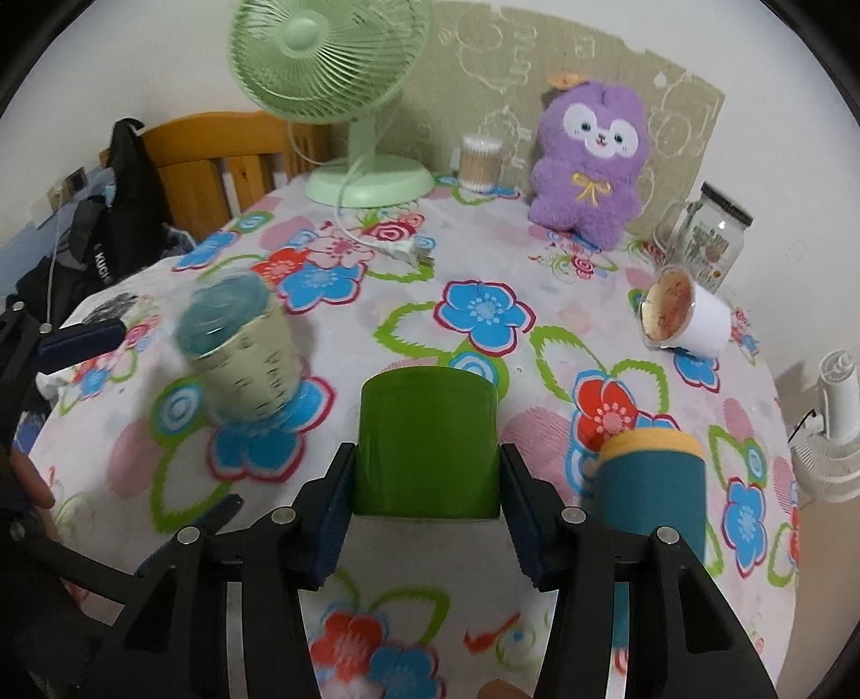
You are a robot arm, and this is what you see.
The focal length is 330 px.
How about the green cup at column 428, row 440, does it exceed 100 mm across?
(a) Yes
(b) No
(b) No
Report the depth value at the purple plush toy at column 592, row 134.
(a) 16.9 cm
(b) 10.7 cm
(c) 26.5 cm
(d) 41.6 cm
(c) 26.5 cm
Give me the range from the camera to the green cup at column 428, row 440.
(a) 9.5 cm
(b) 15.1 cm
(a) 9.5 cm
